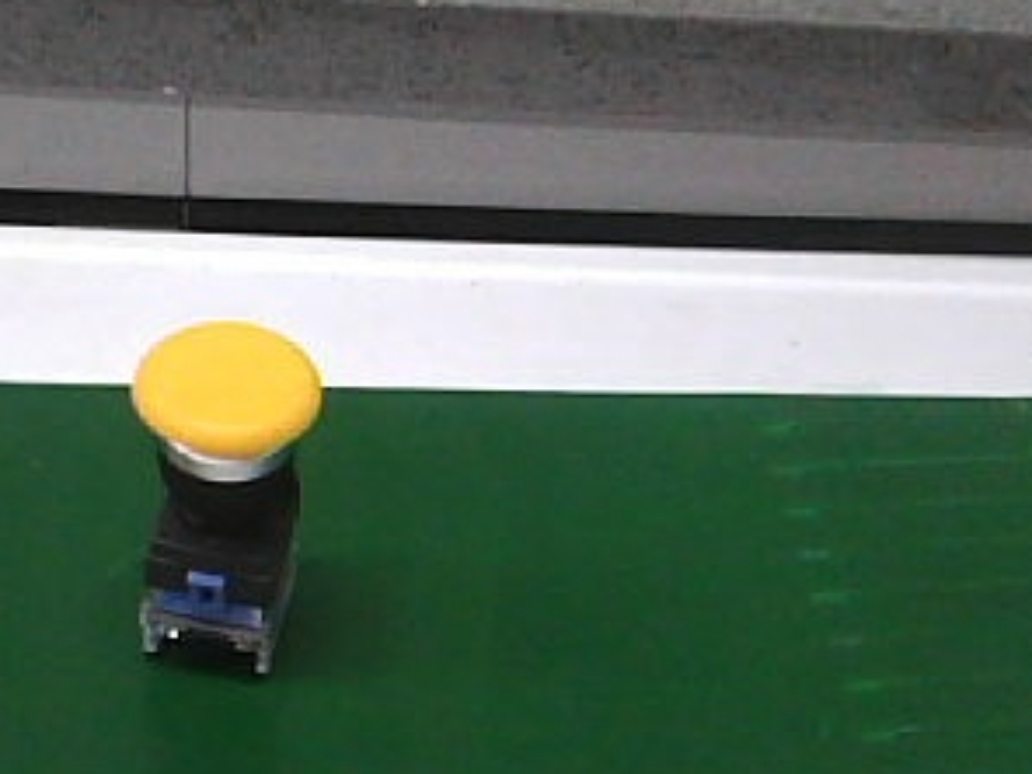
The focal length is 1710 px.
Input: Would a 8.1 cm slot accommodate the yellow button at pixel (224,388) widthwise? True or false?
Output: True
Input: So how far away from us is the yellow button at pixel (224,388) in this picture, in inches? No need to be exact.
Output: Approximately 13 in
